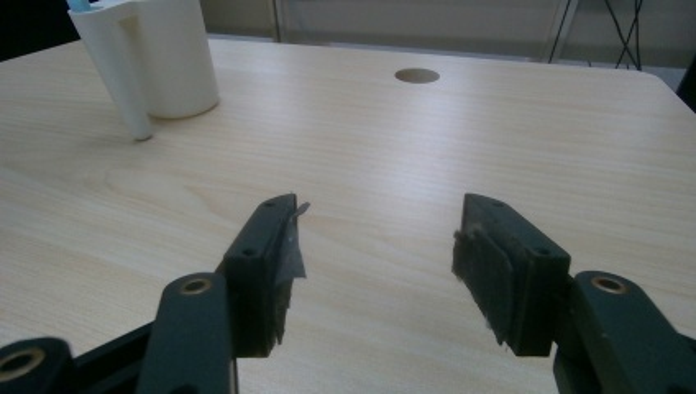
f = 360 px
**Question:** Estimate how far from the lens pixel x=512, y=33 is. Measure in millimeters.
**Answer:** Approximately 1335 mm

**Question:** Estimate how far from the lens pixel x=263, y=120 is. Measure in millimeters.
**Answer:** Approximately 313 mm

**Question:** Estimate how far from the lens pixel x=688, y=230 is. Measure in millimeters.
**Answer:** Approximately 192 mm

**Question:** Estimate how far from the lens pixel x=189, y=99 is. Measure in millimeters.
**Answer:** Approximately 313 mm

**Question:** Estimate how far from the lens pixel x=64, y=107 is. Measure in millimeters.
**Answer:** Approximately 348 mm

**Question:** Estimate how far from the lens pixel x=599, y=266 is. Measure in millimeters.
**Answer:** Approximately 175 mm

**Question:** At what distance from the camera does pixel x=315, y=43 appear in millimeters?
**Answer:** Approximately 1609 mm

